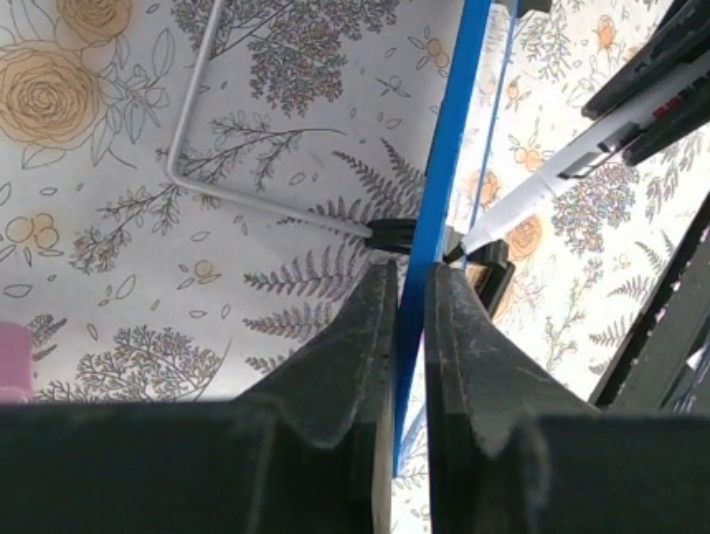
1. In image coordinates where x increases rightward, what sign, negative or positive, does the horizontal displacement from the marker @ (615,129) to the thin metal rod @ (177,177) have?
negative
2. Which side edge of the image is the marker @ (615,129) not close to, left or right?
left
